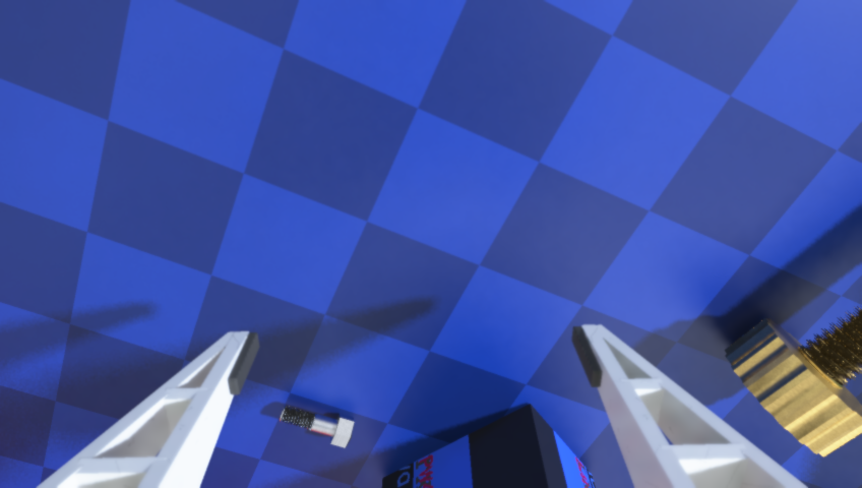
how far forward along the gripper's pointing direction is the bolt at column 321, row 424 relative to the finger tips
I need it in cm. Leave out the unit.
3.4

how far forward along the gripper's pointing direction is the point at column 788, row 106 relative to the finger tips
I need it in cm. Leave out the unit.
3.1

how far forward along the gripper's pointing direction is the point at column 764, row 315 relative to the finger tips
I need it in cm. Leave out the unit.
3.6

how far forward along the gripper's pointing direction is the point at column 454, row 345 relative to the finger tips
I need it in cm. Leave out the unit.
3.8

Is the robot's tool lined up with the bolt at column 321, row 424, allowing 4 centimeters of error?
No

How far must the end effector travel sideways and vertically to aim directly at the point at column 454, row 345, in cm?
right: 1.2, then down: 2.9

